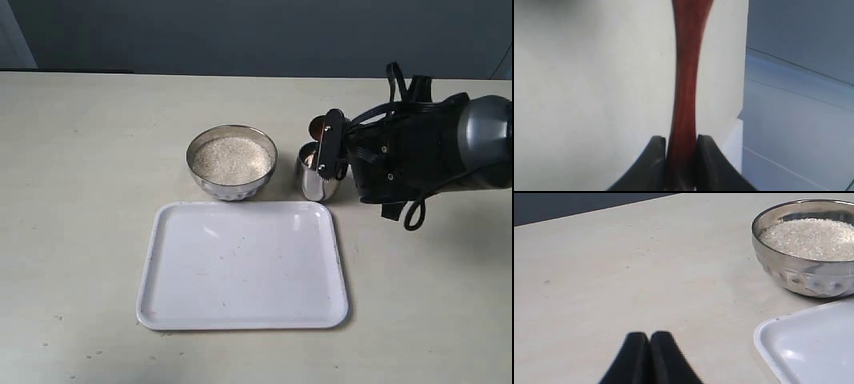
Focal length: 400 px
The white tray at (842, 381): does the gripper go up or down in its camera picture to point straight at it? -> down
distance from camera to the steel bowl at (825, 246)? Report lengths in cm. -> roughly 46.0 centimeters
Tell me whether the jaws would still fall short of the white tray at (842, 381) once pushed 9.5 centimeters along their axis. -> yes
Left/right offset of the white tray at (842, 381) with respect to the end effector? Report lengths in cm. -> 16.2 centimeters to the right
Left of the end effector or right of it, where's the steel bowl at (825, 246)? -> right
